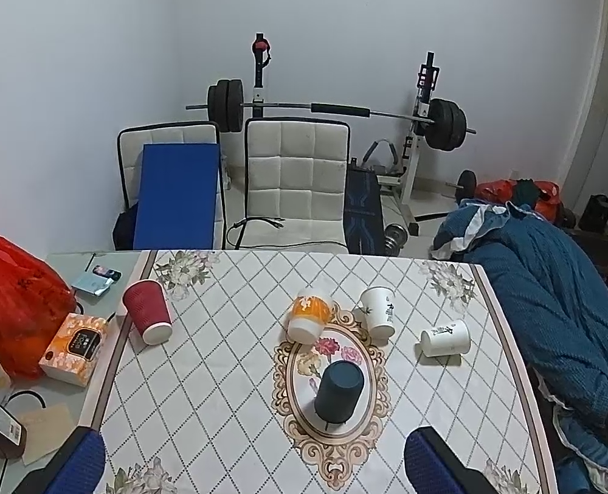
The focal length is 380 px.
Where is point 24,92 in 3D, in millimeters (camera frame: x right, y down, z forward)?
(-647, -423, 668)

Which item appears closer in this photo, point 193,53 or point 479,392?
point 479,392

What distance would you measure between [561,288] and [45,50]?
6.951ft

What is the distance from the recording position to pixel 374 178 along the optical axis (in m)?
2.342

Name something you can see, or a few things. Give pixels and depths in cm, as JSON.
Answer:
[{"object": "diamond-patterned tablecloth table", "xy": [202, 394], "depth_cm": 58.2}, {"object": "dark teal cylindrical cup", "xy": [338, 392], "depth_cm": 51.6}, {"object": "white printed paper cup", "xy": [446, 337], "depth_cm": 66.1}]

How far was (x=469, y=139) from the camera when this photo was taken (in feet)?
8.089

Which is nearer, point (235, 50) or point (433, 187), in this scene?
point (235, 50)

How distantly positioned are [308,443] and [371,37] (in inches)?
88.62

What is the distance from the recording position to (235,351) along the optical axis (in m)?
0.660

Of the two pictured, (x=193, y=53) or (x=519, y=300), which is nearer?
(x=519, y=300)

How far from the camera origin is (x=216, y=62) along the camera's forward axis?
6.773ft

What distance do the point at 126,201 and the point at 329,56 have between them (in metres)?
1.510

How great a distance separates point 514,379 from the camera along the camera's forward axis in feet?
2.155

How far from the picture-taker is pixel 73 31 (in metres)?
0.831

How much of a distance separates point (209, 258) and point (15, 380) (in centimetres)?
51.9

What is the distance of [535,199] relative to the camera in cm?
220.4

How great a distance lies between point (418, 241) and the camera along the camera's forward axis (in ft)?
7.256

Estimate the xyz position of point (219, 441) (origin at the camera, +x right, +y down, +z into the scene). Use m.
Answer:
(-0.130, 0.303, 0.518)
